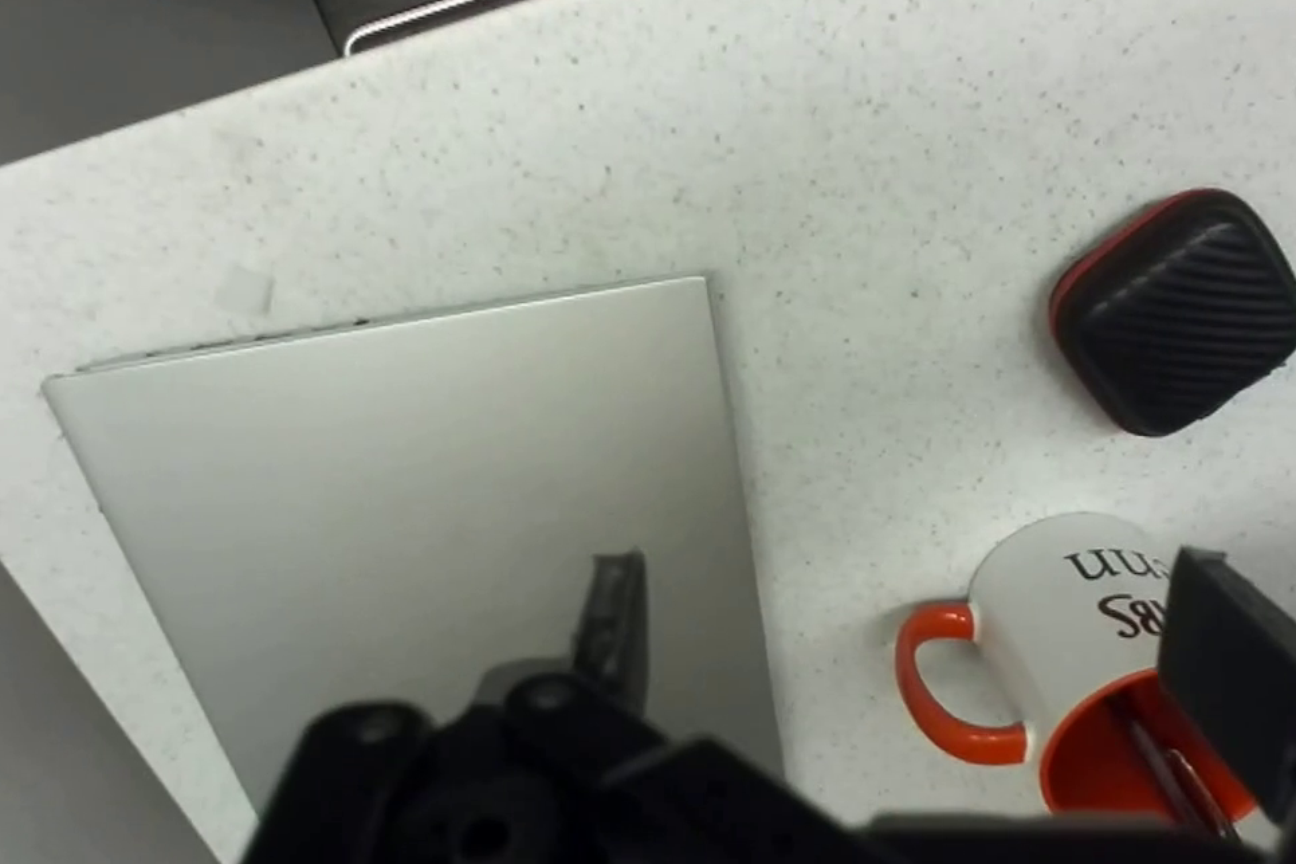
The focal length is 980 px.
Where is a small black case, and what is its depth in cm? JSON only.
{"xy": [1181, 311], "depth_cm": 33.2}
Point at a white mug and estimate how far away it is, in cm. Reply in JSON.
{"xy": [1061, 617], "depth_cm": 34.8}
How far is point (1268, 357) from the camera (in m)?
0.340
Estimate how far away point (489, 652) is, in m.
0.404
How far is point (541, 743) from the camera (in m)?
0.107
